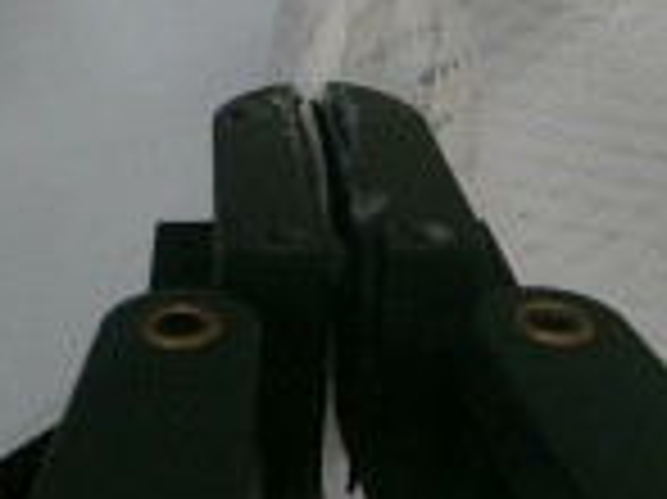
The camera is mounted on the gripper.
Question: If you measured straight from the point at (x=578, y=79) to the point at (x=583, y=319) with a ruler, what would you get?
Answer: 13.1 centimeters

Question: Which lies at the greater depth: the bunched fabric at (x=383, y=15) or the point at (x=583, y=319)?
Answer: the bunched fabric at (x=383, y=15)

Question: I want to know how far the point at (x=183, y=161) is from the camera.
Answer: 20.3 centimeters

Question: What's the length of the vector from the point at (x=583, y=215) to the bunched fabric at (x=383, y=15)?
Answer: 6.9 centimeters

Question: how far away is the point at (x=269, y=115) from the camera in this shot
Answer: 9.9 centimeters

